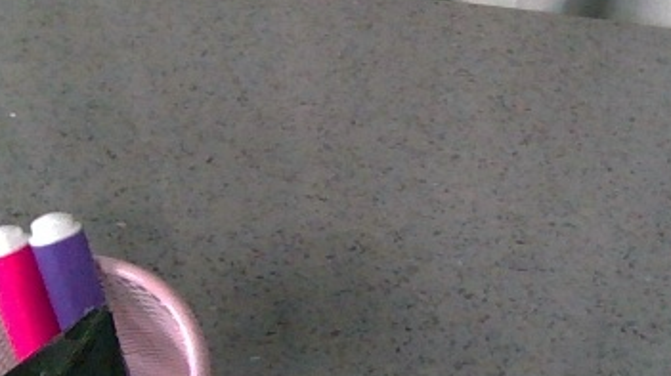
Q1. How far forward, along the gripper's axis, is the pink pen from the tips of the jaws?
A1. ~97 mm

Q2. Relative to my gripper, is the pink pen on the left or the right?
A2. left

